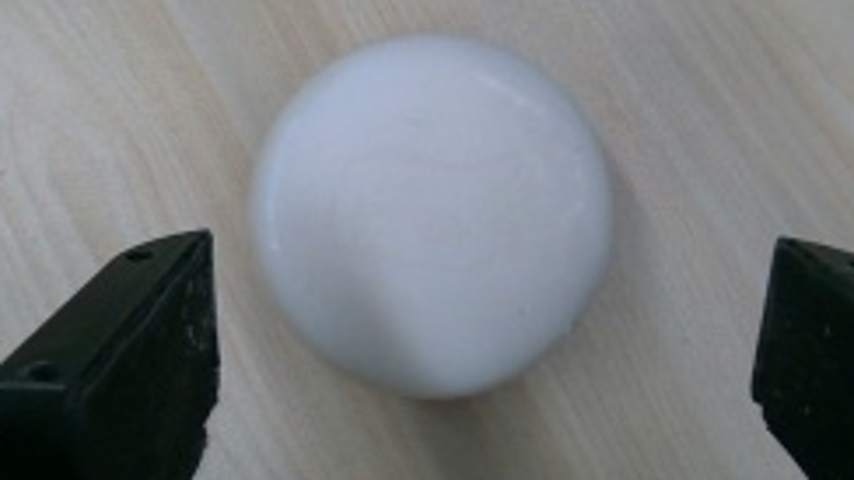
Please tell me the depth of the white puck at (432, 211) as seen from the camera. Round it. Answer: 13 centimeters
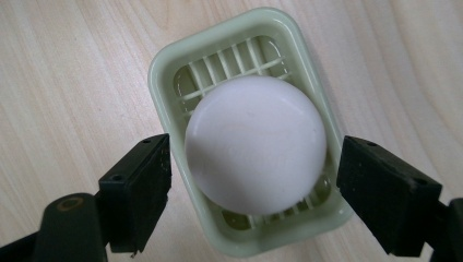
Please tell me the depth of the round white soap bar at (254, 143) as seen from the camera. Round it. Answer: 10 centimeters
